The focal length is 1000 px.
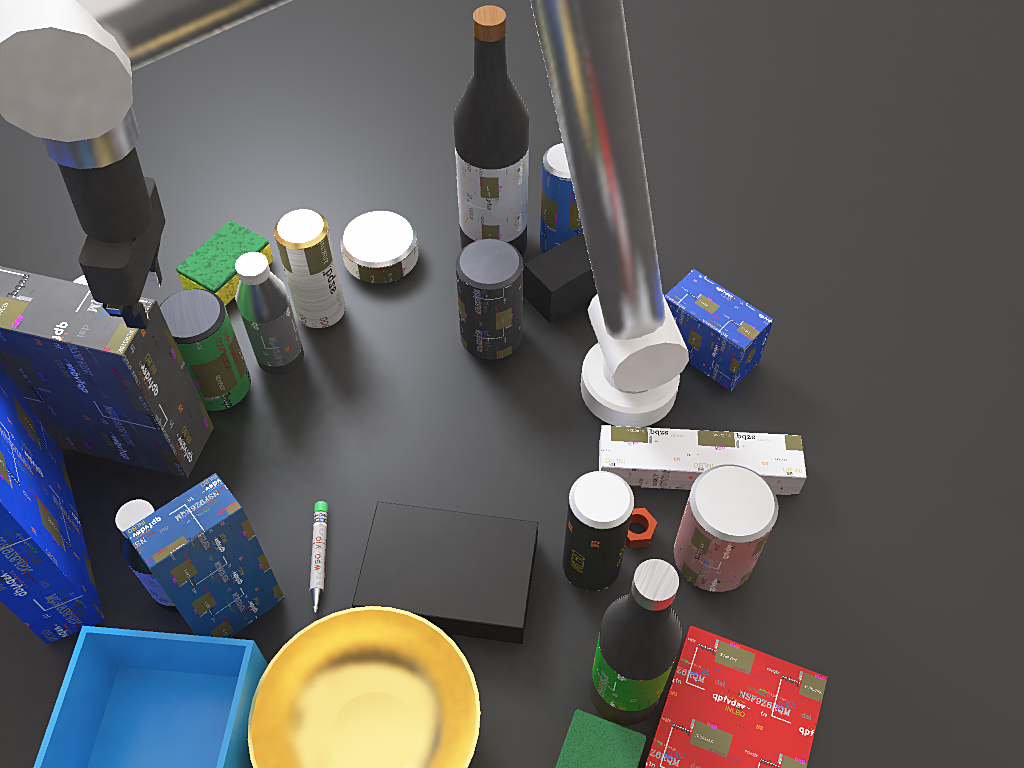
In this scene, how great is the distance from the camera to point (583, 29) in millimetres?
625

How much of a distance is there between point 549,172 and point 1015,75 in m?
0.716

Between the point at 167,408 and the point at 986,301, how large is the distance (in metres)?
0.865

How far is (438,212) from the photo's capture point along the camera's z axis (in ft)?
3.878

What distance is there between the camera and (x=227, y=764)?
2.469 ft

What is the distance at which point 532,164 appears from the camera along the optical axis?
1229 millimetres

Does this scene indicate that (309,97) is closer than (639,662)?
No

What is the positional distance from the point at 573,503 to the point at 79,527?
1.552ft

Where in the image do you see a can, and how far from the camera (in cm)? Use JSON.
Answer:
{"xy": [490, 298], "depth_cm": 97.2}

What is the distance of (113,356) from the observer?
81.6 cm

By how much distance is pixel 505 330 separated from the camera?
1.020 meters

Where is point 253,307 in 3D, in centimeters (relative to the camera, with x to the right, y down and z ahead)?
(-24.8, -7.3, 96.1)

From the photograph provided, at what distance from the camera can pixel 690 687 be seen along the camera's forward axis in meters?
0.831

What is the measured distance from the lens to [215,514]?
29.90 inches

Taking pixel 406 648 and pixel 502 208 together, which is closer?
pixel 406 648

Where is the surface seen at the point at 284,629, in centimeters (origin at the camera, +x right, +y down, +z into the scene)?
(-20.2, 21.8, 89.1)

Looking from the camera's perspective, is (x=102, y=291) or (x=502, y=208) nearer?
(x=102, y=291)

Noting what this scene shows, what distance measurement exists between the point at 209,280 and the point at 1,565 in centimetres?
40.3
